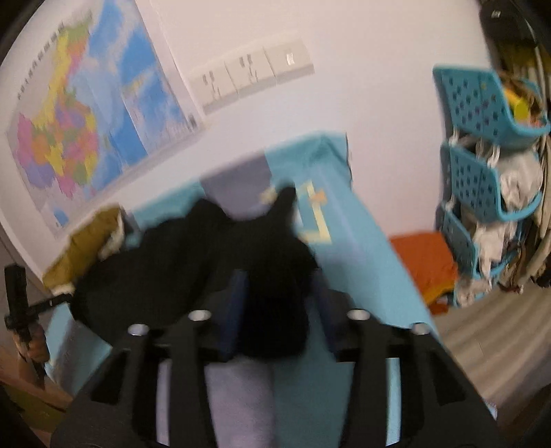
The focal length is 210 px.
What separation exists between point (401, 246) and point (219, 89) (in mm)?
684

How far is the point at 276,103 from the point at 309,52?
0.457ft

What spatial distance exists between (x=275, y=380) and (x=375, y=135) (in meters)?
0.518

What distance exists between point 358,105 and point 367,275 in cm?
39.4

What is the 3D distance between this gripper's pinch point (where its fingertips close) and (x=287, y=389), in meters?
0.099

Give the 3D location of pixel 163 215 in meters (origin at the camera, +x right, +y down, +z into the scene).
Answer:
(-0.308, -0.023, 0.510)

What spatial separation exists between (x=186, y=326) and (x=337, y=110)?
479 millimetres

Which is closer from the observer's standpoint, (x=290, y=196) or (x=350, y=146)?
(x=290, y=196)

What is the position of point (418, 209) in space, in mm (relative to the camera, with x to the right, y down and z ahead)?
(457, -47, 579)

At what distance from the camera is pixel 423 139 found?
442 mm

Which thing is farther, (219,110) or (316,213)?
(219,110)

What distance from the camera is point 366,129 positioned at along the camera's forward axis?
437mm

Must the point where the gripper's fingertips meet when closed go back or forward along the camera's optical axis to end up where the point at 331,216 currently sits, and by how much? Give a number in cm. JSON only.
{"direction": "forward", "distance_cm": 14.3}

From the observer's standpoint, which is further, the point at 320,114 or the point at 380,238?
the point at 320,114

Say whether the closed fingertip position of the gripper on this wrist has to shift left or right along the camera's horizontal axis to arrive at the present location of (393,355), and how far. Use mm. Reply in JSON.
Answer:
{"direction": "right", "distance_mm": 45}

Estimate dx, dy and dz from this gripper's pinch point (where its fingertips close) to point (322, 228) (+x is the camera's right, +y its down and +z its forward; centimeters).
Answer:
(5.5, -3.0, 13.3)

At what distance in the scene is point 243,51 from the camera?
1.062ft

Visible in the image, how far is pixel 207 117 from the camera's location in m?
0.406

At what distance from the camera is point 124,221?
52.2cm

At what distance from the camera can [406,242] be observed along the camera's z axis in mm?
618

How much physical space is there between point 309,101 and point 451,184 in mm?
497

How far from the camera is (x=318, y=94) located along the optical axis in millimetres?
389

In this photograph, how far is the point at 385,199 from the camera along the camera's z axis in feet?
1.816

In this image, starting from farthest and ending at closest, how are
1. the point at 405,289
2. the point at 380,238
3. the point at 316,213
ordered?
the point at 316,213
the point at 380,238
the point at 405,289

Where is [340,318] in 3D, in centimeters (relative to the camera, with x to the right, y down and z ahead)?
(2.4, 3.7, 7.5)

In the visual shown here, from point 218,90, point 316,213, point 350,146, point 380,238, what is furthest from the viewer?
point 350,146

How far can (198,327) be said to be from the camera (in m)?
0.067
